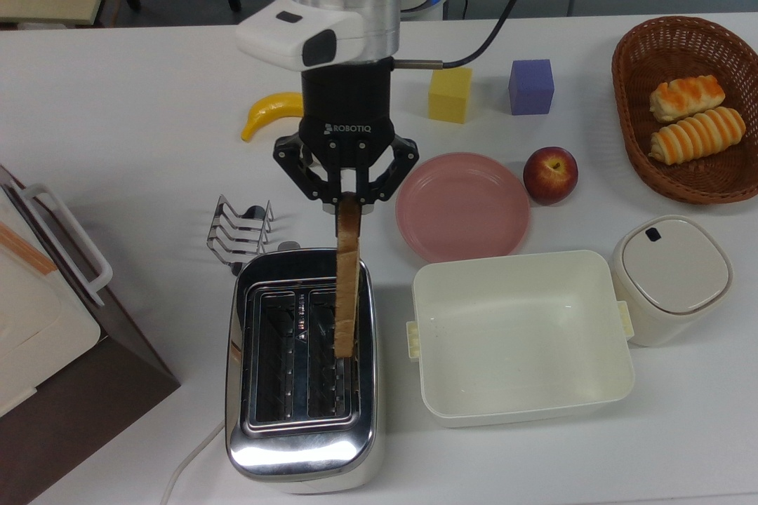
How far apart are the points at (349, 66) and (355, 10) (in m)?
0.061
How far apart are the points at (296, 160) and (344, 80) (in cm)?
9.9
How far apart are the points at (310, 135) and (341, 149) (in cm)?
2.9
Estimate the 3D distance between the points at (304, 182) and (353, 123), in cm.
8.4
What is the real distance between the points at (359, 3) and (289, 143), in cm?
14.8
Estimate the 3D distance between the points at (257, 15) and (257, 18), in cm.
0.6
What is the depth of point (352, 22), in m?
0.457
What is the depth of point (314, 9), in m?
0.454
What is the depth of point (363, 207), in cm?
59.4
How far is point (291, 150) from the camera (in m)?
0.554
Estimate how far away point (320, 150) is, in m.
0.551
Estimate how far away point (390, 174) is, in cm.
57.3
